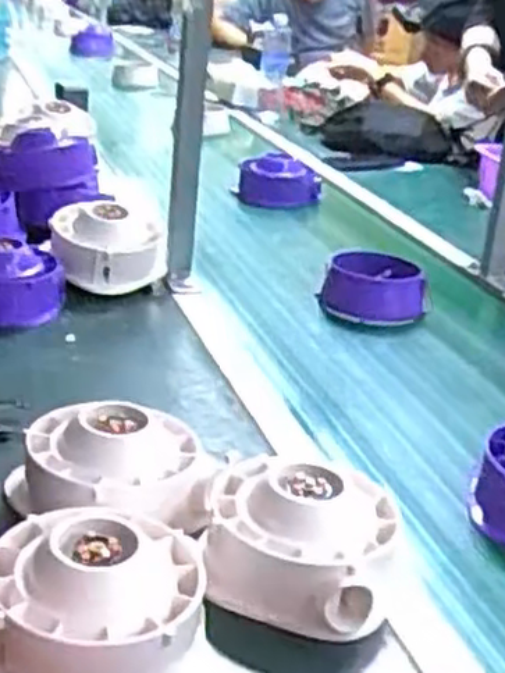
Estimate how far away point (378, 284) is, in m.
1.14
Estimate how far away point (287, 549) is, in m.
0.62
